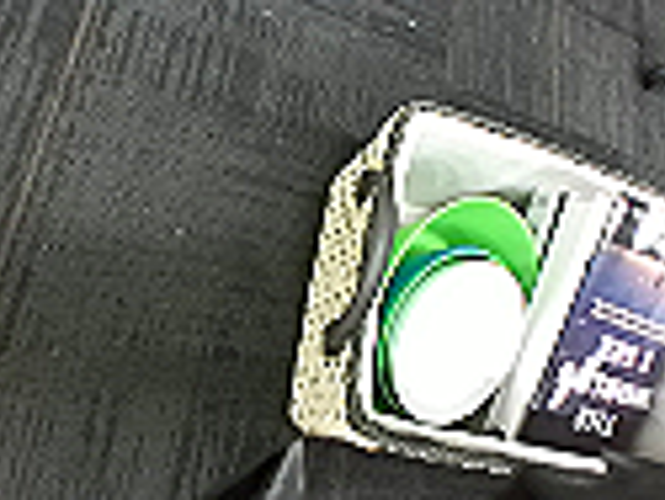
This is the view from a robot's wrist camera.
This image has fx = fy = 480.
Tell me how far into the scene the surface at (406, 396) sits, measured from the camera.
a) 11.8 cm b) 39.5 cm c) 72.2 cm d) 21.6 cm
b
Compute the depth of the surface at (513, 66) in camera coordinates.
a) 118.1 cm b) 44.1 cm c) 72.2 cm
c
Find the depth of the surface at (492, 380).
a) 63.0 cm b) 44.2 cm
b
